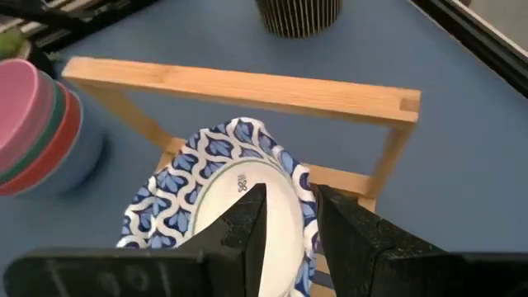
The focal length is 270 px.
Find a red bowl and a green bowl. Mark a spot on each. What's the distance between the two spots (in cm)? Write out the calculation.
Red bowl: at (43, 165), depth ≈ 28.4 cm
Green bowl: at (39, 145), depth ≈ 27.5 cm
Difference across the image ≈ 2.1 cm
Depth difference = 28.4 − 27.5 = 0.9 cm
Distance = √(difference across the image² + depth difference²) = √(2.1² + 0.9²) = 2.3 cm
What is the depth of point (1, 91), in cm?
32.1
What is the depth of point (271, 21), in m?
0.399
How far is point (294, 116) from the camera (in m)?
0.353
